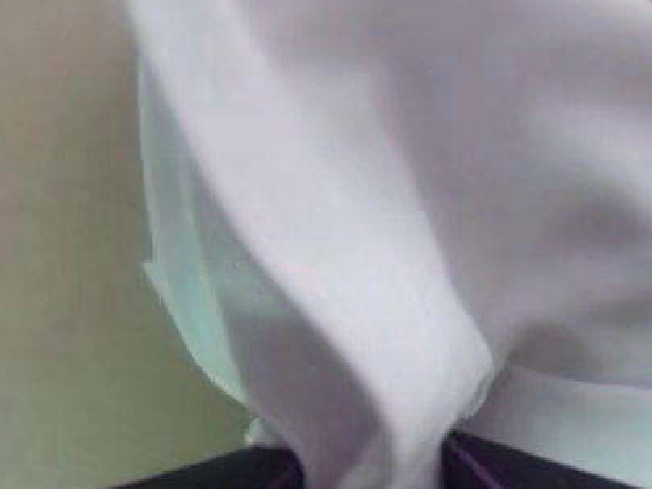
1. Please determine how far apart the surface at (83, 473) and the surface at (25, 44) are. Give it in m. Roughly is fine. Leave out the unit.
0.08
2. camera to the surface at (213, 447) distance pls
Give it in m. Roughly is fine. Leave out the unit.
0.10
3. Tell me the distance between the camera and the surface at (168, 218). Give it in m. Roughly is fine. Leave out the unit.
0.09
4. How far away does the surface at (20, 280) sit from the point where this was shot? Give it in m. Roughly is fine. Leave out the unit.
0.09
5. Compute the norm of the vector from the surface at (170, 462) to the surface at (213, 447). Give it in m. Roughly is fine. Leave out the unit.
0.01
